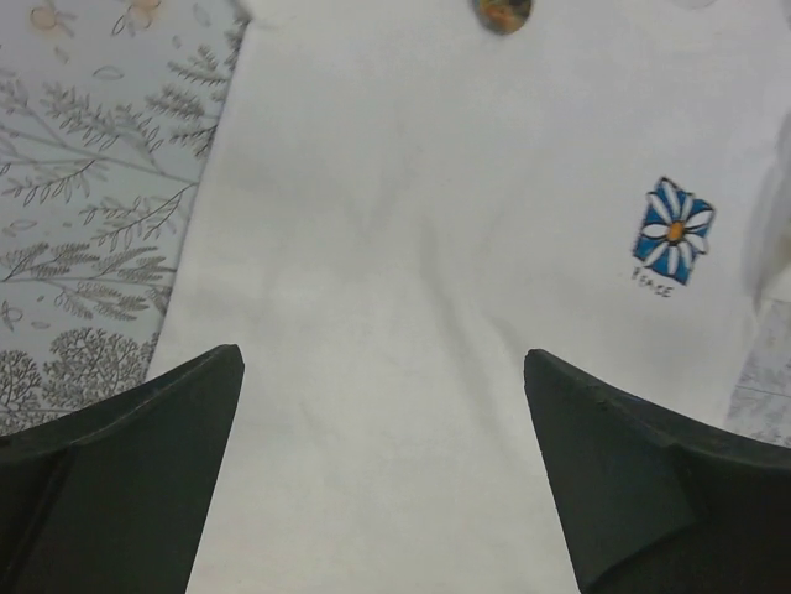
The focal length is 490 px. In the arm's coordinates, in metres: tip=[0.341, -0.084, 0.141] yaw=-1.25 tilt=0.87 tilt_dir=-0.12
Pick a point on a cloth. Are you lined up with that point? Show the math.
Cloth: at (438, 198)
Spot straight below the gripper: (279, 311)
Offset right in the image ~ 0.096 m
Offset up in the image ~ 0.063 m
Image right, in the arm's axes = (cos(yaw), sin(yaw)) = (cos(-1.25), sin(-1.25)) = (0.315, -0.949)
Image up, in the arm's axes = (-sin(yaw), cos(yaw)) = (0.949, 0.315)
Move = offset right * image right + offset up * image up = 0.096 * (0.315, -0.949) + 0.063 * (0.949, 0.315) = (0.090, -0.071) m
New position = tip + move = (0.341, -0.084) + (0.090, -0.071) = (0.431, -0.155) m
Distance to move = sqrt(0.090**2 + (-0.071)**2) = 0.115 m
Lined up (within 0.02 m)? 0.115 >= 0.02, so no
